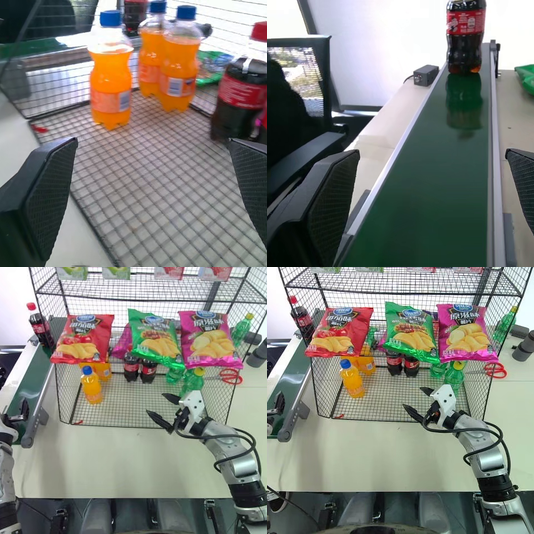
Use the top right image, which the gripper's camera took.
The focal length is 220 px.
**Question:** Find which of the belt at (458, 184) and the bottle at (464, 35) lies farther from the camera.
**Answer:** The bottle is further away.

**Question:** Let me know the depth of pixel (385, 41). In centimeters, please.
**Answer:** Roughly 89.1 cm from the viewpoint.

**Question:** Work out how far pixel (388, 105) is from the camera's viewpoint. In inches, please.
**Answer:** 19.4 in.

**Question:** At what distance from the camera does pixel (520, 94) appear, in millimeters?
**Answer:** The camera is 442 mm from pixel (520, 94).

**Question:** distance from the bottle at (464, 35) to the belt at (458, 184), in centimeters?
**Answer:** Roughly 26.6 cm.

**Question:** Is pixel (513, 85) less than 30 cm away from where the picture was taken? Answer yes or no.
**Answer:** no

